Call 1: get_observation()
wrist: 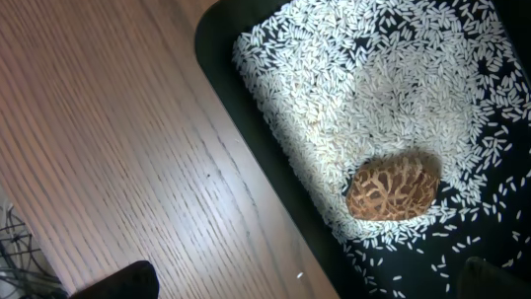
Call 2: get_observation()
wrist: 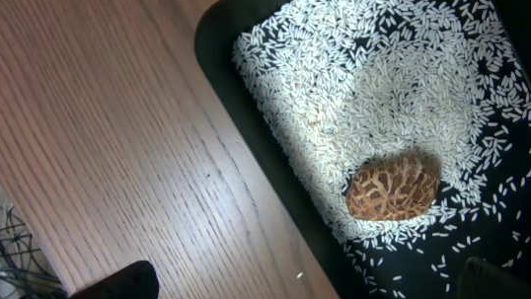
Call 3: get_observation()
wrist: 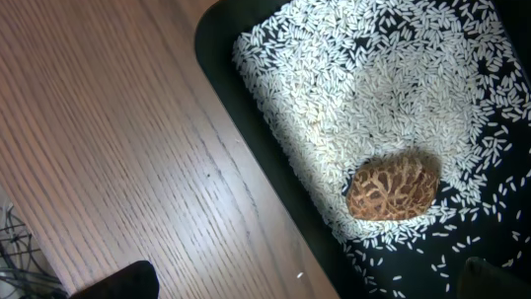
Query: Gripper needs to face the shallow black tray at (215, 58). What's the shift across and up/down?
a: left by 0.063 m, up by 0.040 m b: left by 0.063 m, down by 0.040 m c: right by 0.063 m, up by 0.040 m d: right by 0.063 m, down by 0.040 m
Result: a: left by 0.063 m, up by 0.040 m
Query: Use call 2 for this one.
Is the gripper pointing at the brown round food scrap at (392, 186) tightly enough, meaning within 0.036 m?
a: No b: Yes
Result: a: No
